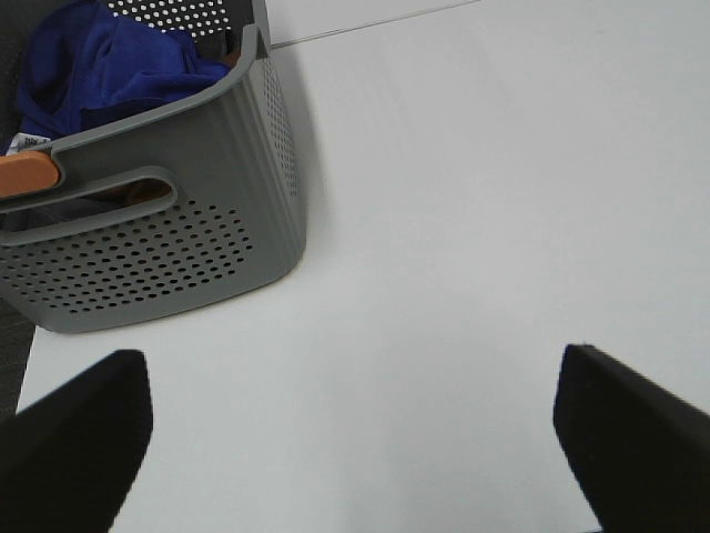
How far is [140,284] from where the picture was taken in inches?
15.95

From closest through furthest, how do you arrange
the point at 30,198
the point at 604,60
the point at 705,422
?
the point at 705,422, the point at 30,198, the point at 604,60

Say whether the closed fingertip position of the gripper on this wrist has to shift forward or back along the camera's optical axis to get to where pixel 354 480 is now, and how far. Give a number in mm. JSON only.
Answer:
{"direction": "forward", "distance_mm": 227}

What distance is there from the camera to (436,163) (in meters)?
0.516

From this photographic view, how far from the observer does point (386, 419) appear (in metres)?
0.370

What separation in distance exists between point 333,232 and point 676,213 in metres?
0.278

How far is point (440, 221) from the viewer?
47.1 cm

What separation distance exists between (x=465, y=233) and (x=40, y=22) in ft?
1.569

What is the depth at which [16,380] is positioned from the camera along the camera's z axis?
1.479ft

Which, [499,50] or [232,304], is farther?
[499,50]

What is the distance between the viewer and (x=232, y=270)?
0.420 meters

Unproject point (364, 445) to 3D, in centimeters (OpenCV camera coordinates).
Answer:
(0.8, 13.3, 36.0)

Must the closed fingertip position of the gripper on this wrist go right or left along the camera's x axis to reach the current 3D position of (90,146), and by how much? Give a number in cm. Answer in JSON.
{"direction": "left", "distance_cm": 14.3}

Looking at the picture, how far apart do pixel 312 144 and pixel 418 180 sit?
0.123 meters

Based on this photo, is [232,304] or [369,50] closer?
[232,304]

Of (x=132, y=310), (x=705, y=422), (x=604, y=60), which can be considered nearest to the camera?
(x=705, y=422)

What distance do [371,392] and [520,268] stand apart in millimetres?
153

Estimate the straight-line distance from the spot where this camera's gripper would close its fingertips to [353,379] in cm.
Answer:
27.8

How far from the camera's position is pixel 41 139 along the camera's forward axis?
476 mm

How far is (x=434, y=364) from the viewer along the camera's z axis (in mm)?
389

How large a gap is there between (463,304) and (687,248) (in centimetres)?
17.5

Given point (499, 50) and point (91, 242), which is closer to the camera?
point (91, 242)

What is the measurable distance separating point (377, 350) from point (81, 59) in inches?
15.98

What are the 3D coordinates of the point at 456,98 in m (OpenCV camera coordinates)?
(0.108, -0.150, 0.572)

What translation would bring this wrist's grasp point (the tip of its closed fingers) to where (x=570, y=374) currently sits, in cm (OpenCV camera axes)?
(4.5, -0.4, -0.6)

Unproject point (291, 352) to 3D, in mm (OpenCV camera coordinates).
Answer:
(-46, 83, 412)

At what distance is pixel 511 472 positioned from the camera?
33.8cm
